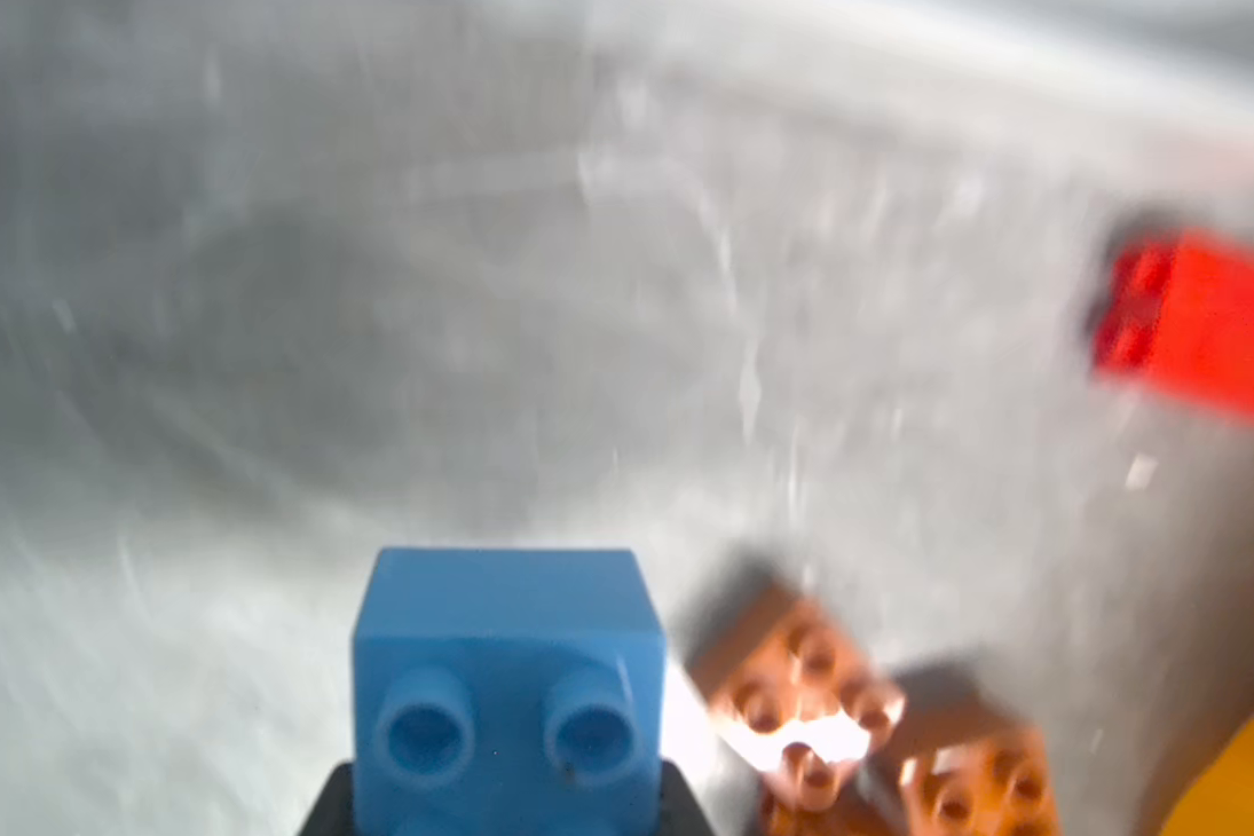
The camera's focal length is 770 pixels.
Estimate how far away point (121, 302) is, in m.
0.177
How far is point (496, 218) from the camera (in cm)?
17.9
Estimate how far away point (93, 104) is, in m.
0.176
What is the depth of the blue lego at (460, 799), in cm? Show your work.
Actual size ~ 3.0 cm
Edge pixels: (353, 799), (657, 799)
Apparent size = 657 - 353 = 304 px
Depth = focal length * actual size / apparent size = 770 * 3.0 / 304 = 7.6 cm
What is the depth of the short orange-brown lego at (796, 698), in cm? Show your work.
Actual size ~ 3.2 cm
Edge pixels: (740, 752), (854, 645)
Apparent size = sqrt((854 - 740)**2 + (752 - 645)**2) = 156 px
Depth = focal length * actual size / apparent size = 770 * 3.2 / 156 = 15.8 cm
